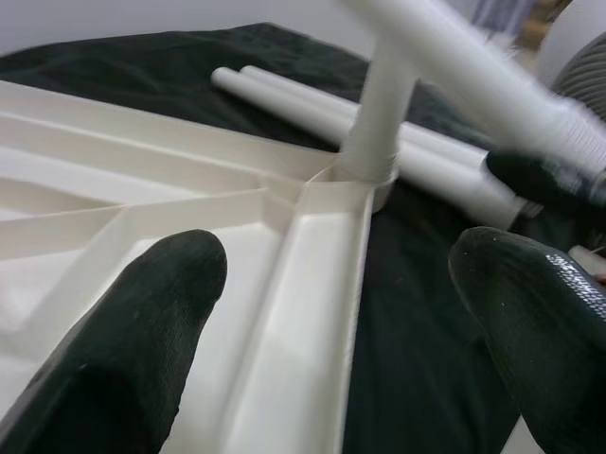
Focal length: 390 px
[INFO] which nearer point (169, 296) vs point (204, 148): point (169, 296)
[INFO] point (113, 323) observed depth: 0.061 m
[INFO] camera depth of point (518, 182): 0.225 m
[INFO] farther of point (517, 223) and point (493, 348): point (517, 223)
[INFO] dist point (493, 348) to point (169, 296): 0.068 m
[INFO] point (321, 224) camera depth: 0.310 m
[INFO] point-to-point distance point (204, 148)–point (113, 323): 0.292 m
[INFO] est. distance point (518, 182) to point (321, 224): 0.143 m
